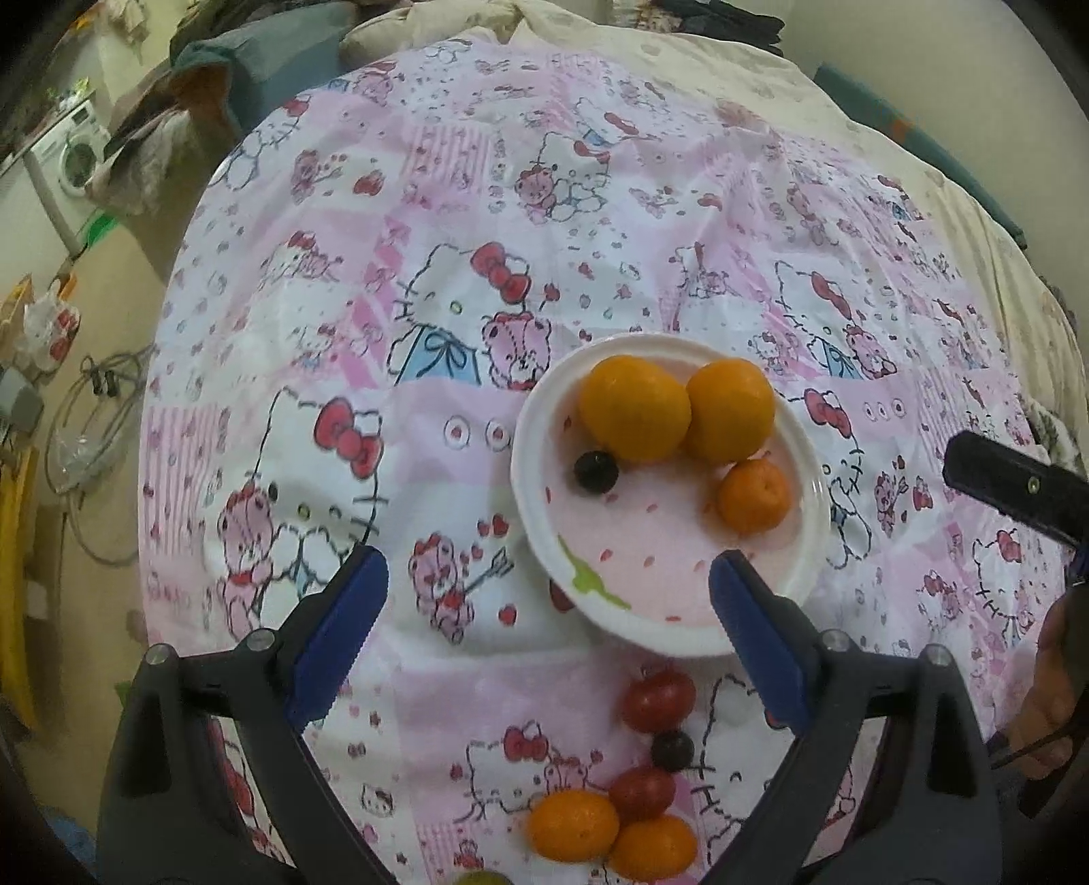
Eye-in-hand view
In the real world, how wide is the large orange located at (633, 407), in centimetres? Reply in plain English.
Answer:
6.1 centimetres, roughly.
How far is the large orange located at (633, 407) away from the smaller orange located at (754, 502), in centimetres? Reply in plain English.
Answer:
approx 8.8 centimetres
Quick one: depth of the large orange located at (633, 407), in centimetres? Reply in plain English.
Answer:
About 20.8 centimetres from the camera.
